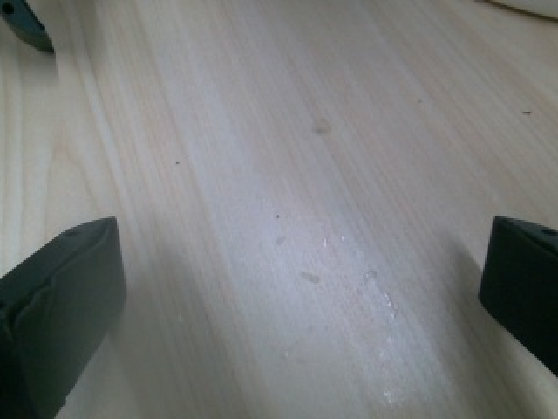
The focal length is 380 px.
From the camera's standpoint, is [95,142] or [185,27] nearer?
[95,142]

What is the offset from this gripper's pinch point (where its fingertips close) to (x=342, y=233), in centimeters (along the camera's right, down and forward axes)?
(1.3, 0.0, -0.7)

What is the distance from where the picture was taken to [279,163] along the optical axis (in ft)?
0.377

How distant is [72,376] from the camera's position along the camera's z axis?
0.062 meters

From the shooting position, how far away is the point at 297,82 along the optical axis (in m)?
0.129

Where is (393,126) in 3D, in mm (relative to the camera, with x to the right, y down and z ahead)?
(36, -26, 122)

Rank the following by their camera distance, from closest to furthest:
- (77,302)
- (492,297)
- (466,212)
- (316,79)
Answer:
(77,302)
(492,297)
(466,212)
(316,79)

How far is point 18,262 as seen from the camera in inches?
3.94

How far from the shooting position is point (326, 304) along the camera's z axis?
9.7cm

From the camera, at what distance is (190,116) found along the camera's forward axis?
12.2cm

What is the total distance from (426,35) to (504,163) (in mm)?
56

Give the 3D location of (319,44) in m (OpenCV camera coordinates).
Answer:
(0.015, -0.059, 0.137)

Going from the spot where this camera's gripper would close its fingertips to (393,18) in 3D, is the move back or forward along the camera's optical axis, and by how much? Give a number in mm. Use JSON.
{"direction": "forward", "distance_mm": 31}

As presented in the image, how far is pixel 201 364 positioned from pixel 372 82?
10.2cm

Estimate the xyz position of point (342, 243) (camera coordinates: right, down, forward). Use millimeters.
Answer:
(17, 9, 104)

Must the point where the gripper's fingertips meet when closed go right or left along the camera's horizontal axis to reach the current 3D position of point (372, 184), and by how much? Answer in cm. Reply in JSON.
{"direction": "right", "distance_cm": 2.2}

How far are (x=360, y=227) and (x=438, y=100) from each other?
5.5cm

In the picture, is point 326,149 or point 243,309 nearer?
point 243,309

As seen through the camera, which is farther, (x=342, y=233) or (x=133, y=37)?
(x=133, y=37)

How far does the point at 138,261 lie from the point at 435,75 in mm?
113

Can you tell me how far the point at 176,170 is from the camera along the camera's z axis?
11.3 cm

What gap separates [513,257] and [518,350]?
0.030 m

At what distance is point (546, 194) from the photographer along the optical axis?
11.2cm

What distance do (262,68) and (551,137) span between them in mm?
96

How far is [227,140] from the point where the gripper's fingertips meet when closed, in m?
0.035

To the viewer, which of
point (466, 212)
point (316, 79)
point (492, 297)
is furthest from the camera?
point (316, 79)

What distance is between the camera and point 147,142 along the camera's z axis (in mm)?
117
